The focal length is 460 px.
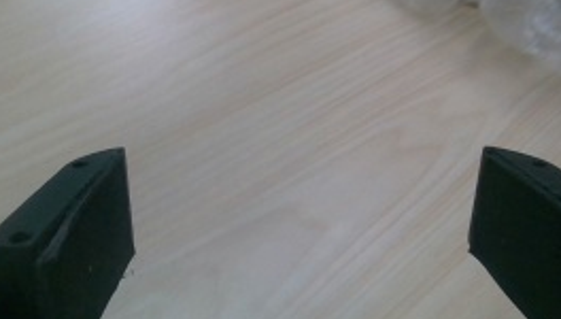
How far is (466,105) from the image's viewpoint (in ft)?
0.887

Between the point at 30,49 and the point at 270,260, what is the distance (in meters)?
0.192

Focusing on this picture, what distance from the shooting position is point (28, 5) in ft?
0.941

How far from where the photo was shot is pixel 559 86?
0.938 feet

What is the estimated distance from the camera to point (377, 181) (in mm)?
236

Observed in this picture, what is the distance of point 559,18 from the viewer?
0.831 ft

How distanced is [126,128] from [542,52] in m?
0.224

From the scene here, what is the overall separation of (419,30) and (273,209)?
165mm

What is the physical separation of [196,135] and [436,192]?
0.413ft

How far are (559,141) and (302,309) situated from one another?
0.572ft

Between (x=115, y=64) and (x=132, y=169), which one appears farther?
(x=115, y=64)

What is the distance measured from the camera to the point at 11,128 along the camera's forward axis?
23.4 centimetres

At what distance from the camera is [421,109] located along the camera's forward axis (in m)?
0.266

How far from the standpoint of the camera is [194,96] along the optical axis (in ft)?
0.841

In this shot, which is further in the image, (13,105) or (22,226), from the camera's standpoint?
(13,105)

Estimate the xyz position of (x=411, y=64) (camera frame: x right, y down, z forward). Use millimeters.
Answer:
(80, -58, 285)

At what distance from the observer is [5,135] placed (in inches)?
9.11

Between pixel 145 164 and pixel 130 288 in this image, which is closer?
pixel 130 288

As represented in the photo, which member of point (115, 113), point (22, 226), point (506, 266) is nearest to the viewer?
point (22, 226)

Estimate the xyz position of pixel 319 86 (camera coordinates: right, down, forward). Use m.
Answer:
(0.023, -0.043, 0.269)

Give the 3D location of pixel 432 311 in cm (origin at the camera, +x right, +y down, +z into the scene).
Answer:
(6.4, 6.5, 20.2)

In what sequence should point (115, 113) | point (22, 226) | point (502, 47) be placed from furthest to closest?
point (502, 47)
point (115, 113)
point (22, 226)

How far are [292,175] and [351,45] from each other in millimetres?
105
